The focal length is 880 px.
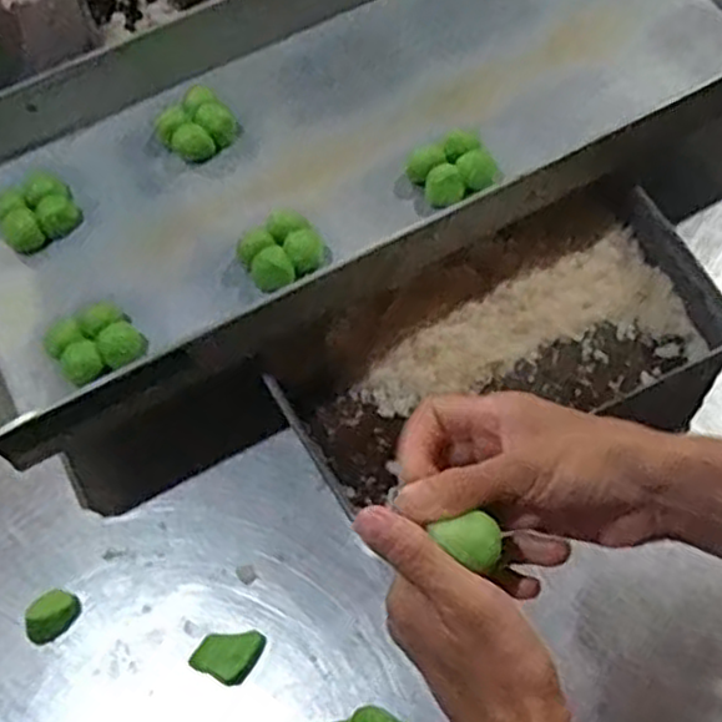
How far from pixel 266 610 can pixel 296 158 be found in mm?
405

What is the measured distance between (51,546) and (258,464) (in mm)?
178

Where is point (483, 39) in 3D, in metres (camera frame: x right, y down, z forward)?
(0.120, -0.313, 0.860)

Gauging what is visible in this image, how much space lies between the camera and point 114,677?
2.187 ft

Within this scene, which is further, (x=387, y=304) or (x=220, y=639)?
(x=387, y=304)

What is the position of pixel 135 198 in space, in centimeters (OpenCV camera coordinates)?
(-20.5, -14.8, 81.9)

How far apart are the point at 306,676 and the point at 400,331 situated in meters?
0.292

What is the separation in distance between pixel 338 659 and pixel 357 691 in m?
0.028

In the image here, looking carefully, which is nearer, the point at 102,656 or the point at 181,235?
the point at 102,656

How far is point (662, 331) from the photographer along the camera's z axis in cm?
73.7

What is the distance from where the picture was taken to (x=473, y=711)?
1.204 feet

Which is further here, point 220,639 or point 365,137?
point 365,137

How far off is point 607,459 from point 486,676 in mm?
115

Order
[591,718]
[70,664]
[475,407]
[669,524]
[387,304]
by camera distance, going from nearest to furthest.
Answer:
[669,524], [475,407], [591,718], [70,664], [387,304]

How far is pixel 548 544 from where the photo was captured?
1.414 ft

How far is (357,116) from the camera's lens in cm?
83.2

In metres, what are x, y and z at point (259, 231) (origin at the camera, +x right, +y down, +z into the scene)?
(-0.084, -0.108, 0.743)

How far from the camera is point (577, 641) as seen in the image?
63.6 centimetres

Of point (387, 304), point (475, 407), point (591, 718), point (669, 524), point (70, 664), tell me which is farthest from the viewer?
point (387, 304)

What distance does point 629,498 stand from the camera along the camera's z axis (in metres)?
0.407

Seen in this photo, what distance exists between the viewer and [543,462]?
414mm

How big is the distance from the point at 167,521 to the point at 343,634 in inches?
6.93

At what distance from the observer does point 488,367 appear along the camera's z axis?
2.458 feet
